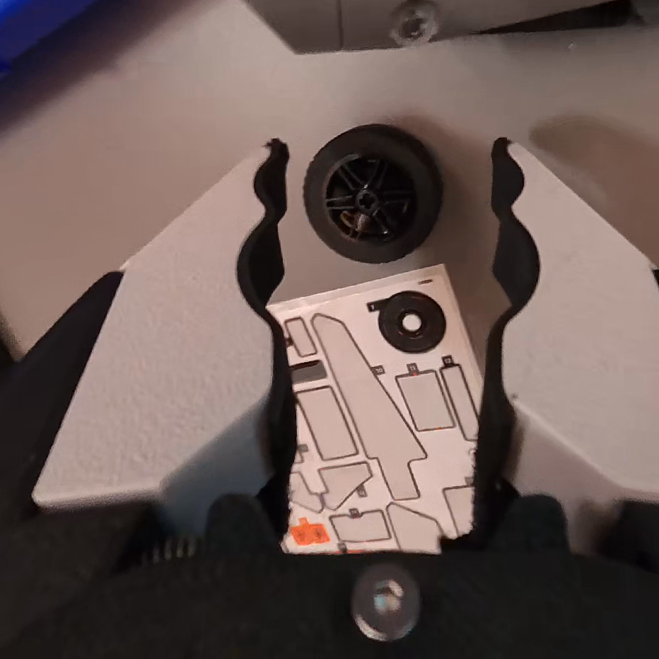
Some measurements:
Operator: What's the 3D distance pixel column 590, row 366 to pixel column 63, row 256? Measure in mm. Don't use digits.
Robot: two hundred twelve millimetres
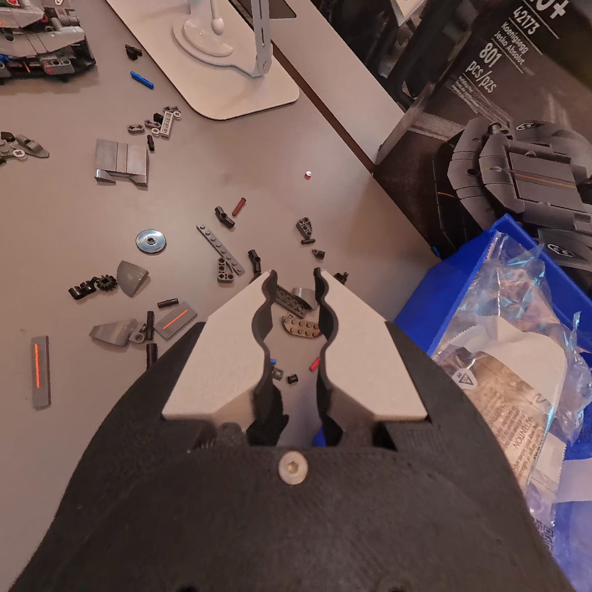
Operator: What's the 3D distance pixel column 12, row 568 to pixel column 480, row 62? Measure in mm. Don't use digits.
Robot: five hundred millimetres
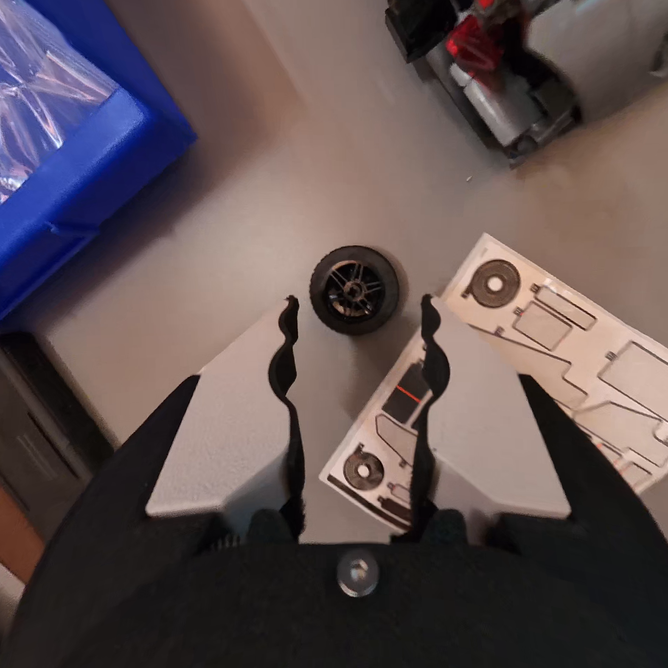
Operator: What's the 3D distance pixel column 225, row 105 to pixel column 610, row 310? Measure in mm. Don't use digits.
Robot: two hundred seven millimetres
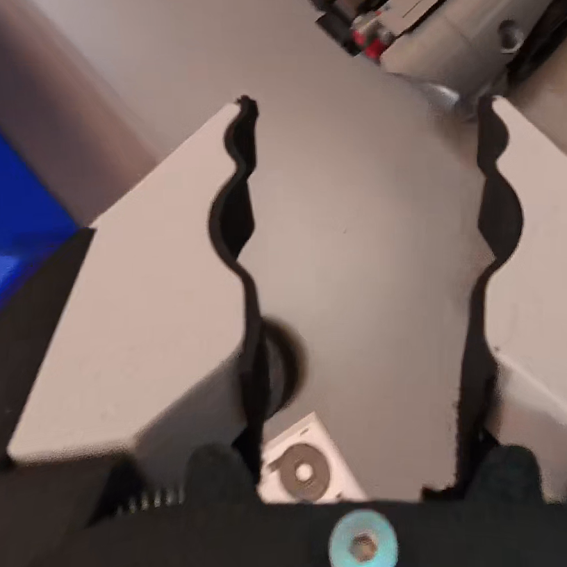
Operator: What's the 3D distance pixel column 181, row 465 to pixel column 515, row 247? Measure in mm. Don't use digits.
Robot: fifty-six millimetres
